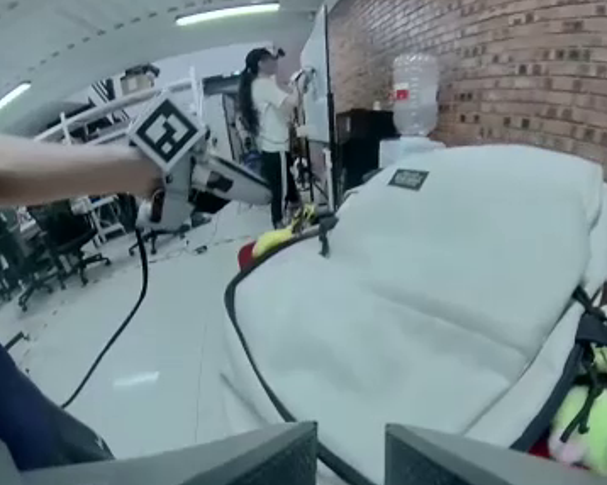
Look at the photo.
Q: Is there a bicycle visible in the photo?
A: No, there is no bicycle visible in the photo.
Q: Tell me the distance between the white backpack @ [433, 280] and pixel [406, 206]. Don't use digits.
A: One hundred eleven millimetres
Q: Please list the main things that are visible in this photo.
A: The photo shows a pale bag, a person, a water dispenser bottle, a brick wall, office chairs, and an arm beside a device bearing a square black-and-white marker.
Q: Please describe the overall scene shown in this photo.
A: The photo shows an indoor workspace with a pale floor, a brick wall and ceiling lights. A large pale bag with dark trim occupies the foreground, and an arm extends from the left beside a device bearing a black-and-white marker. In the background, a person in a dark cap and a light top stands near an upright panel, with office chairs to the left.
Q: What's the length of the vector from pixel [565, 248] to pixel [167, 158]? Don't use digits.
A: Three hundred ninety-one millimetres
